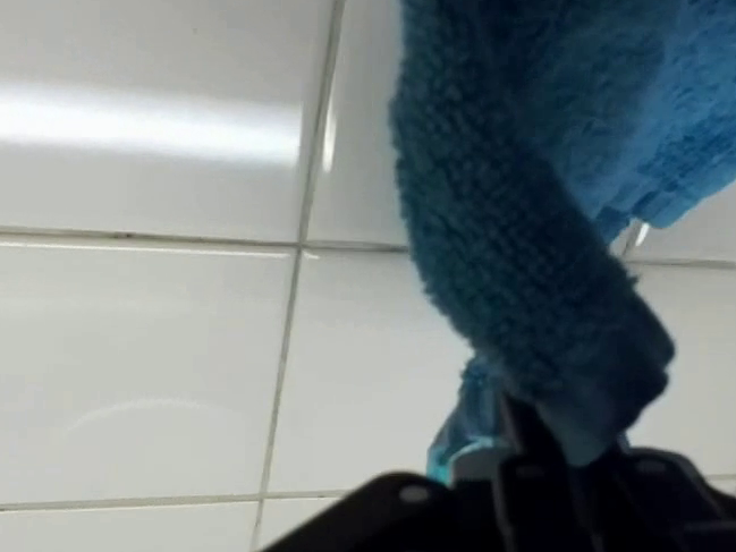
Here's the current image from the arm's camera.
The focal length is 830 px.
Query: Which of these two is further from the camera: the spot at pixel (39, 94), the spot at pixel (16, 325)?
[1] the spot at pixel (16, 325) [2] the spot at pixel (39, 94)
Result: 1
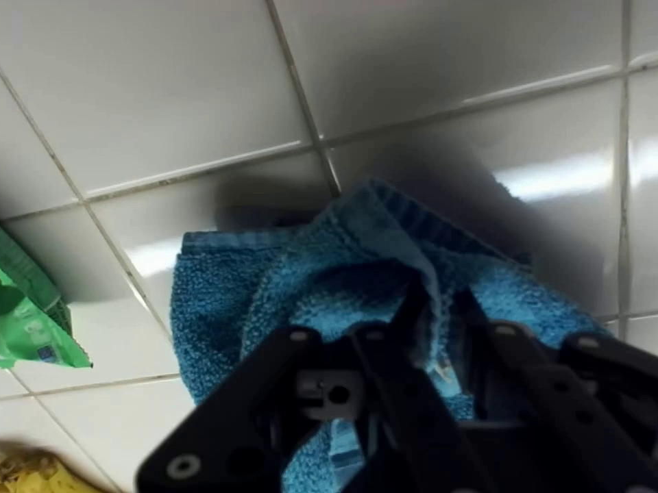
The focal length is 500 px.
Query: Which of these two is further from the camera: the spot at pixel (253, 98), the spot at pixel (611, 48)?
[1] the spot at pixel (253, 98) [2] the spot at pixel (611, 48)
Result: 1
